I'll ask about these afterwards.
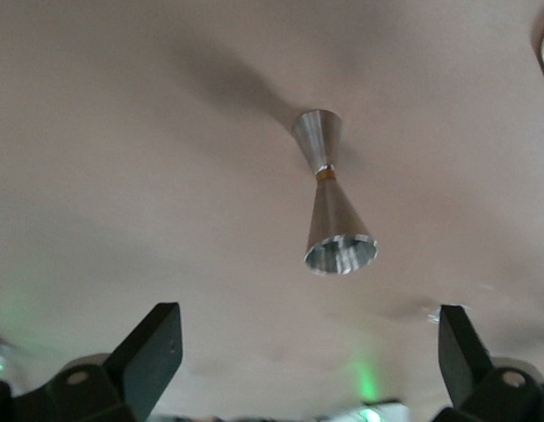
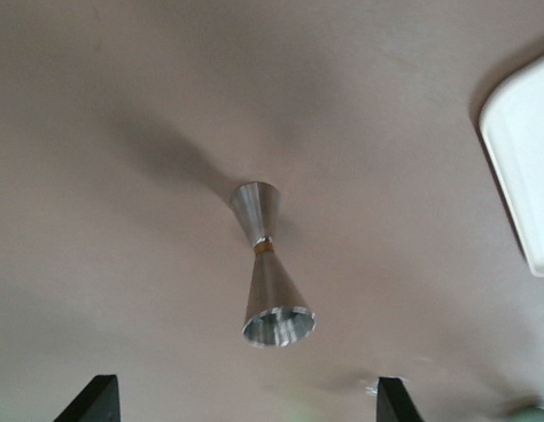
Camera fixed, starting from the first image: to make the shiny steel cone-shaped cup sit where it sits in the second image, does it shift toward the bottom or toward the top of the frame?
Toward the bottom.

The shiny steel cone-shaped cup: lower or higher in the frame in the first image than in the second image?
Higher.

